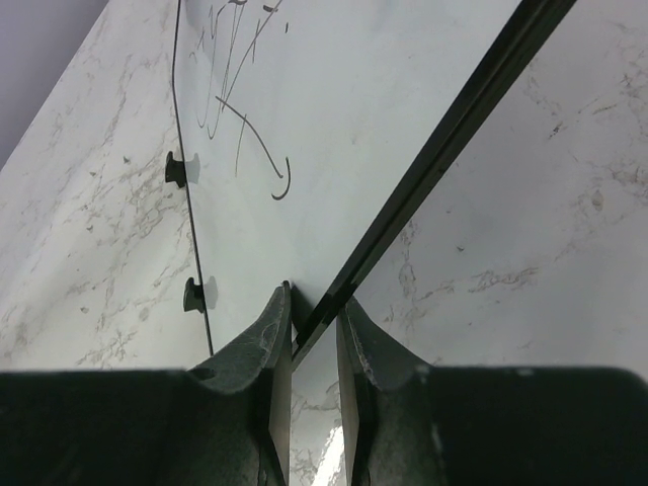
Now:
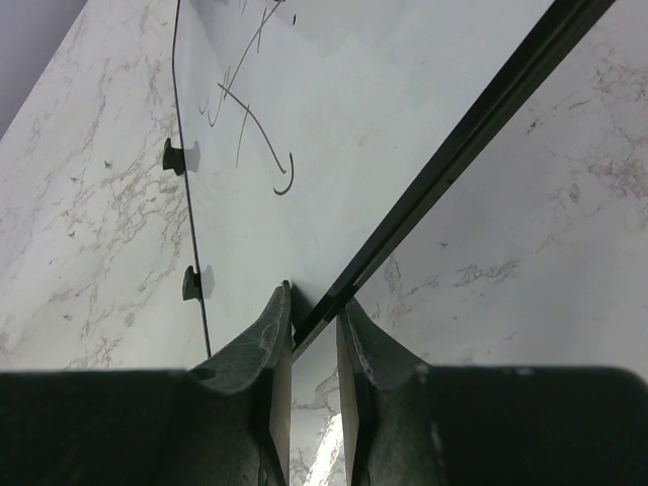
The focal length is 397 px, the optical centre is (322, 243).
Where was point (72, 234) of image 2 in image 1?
[90, 228]
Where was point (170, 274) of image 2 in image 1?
[185, 270]
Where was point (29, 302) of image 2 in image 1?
[48, 293]
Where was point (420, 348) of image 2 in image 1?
[433, 353]
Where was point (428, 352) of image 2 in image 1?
[441, 358]
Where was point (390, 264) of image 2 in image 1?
[404, 267]
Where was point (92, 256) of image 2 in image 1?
[109, 250]
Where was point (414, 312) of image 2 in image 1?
[428, 316]
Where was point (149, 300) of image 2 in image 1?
[163, 295]
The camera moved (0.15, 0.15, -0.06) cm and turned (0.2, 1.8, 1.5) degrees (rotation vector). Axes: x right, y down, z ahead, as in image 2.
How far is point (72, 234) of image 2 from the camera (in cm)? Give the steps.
Match in image 1: (90, 228)
Lens distortion: small
Corrected for the turn = (90, 228) rotated by (-0.2, -1.8, -1.5) degrees = (73, 235)
Parallax in x = 73 - 72 = 1 px, too small to triangulate
Depth by eye ≈ 46.1 cm
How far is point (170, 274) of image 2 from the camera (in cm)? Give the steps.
Match in image 1: (185, 270)
Lens distortion: small
Corrected for the turn = (185, 270) rotated by (-0.2, -1.8, -1.5) degrees = (172, 275)
Parallax in x = 172 - 170 = 2 px, too small to triangulate
Depth by eye ≈ 36.4 cm
